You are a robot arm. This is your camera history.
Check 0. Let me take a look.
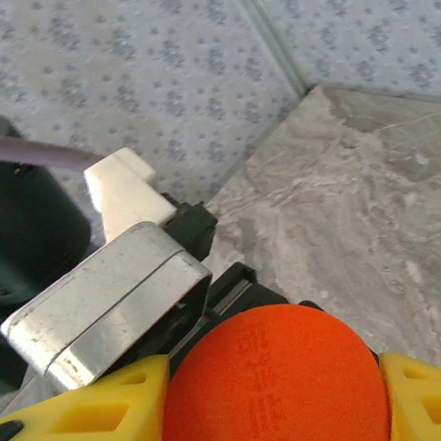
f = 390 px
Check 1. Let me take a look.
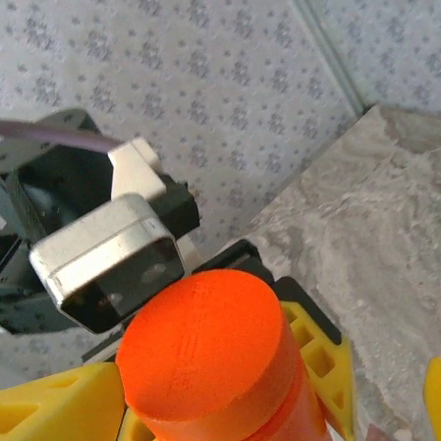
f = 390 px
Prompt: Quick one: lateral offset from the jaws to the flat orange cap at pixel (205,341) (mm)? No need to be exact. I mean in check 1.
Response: left: 18

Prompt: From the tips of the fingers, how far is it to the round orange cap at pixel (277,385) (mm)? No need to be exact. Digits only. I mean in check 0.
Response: 17

